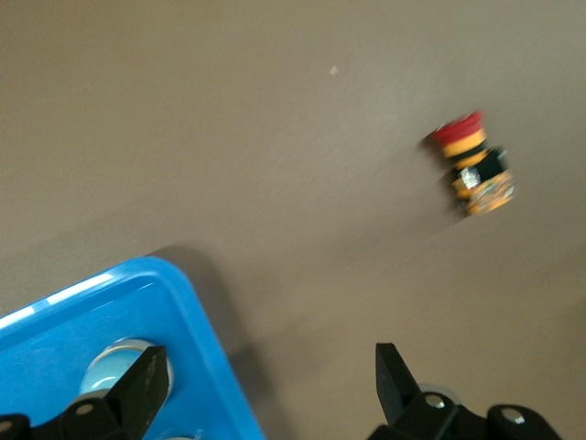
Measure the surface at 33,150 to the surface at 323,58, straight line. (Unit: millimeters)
Roughly 250 millimetres.
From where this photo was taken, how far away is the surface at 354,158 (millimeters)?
That's 303 millimetres.
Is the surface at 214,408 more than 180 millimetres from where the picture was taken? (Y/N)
Y
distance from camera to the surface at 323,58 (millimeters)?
The depth is 299 millimetres.
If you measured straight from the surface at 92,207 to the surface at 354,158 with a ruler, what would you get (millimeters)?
Best guess: 221 millimetres.
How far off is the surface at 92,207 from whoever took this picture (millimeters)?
Roughly 288 millimetres.
